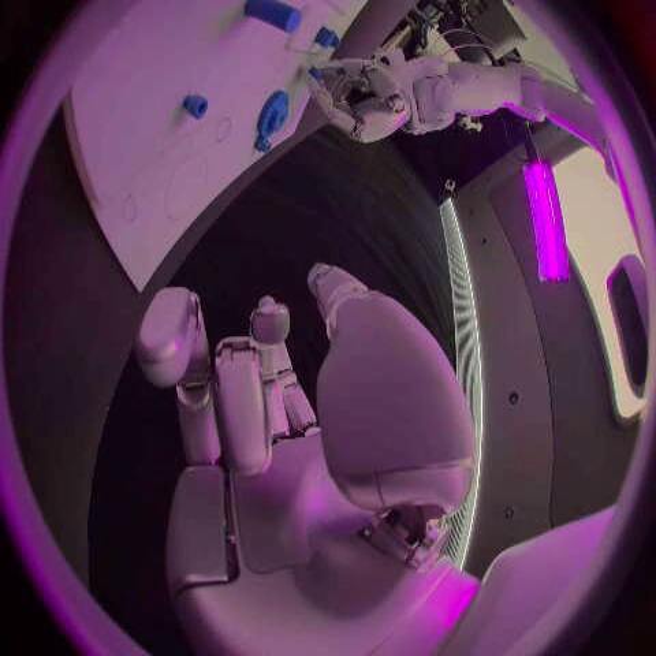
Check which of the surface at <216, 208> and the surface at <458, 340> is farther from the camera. The surface at <458, 340>.
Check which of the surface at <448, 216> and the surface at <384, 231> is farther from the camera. The surface at <448, 216>.
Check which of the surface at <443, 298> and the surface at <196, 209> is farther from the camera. The surface at <443, 298>.
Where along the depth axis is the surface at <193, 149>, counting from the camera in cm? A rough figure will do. 12 centimetres.
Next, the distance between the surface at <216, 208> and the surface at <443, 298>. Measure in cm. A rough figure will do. 199 centimetres.
